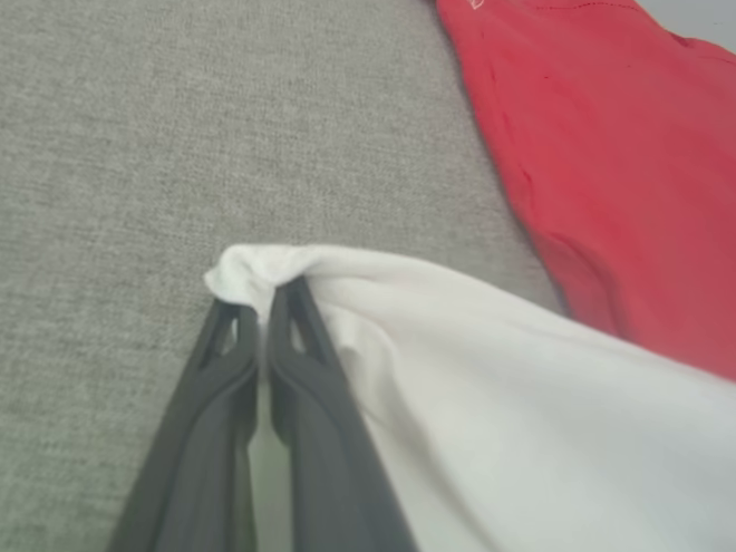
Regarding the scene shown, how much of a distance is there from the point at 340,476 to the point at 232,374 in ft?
0.07

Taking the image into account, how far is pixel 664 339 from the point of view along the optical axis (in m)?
0.14

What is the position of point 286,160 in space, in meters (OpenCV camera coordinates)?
(-0.022, -0.032, 0.148)

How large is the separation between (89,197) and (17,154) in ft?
0.07

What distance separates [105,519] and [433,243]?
99 mm

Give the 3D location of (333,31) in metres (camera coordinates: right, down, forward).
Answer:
(-0.013, -0.095, 0.205)

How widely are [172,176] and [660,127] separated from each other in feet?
0.61

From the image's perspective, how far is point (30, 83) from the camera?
0.14m

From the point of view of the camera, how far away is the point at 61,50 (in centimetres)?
14.8

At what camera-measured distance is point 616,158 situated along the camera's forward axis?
196 millimetres

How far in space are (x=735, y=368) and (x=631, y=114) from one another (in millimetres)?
112

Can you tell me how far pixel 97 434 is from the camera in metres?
0.09

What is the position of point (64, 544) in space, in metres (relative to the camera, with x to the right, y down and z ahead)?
(-0.047, 0.042, 0.080)

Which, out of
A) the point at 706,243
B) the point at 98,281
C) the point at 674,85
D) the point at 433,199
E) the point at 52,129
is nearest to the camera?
the point at 98,281

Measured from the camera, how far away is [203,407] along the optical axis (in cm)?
7.0

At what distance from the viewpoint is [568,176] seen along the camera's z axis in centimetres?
17.9

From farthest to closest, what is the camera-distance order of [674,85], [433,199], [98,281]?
1. [674,85]
2. [433,199]
3. [98,281]

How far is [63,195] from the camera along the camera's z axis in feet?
0.38

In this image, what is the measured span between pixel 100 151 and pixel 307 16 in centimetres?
11.6

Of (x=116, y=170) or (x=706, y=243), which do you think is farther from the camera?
(x=706, y=243)

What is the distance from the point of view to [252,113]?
15.6 centimetres

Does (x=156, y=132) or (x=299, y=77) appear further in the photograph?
(x=299, y=77)

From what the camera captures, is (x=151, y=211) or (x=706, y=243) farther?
(x=706, y=243)
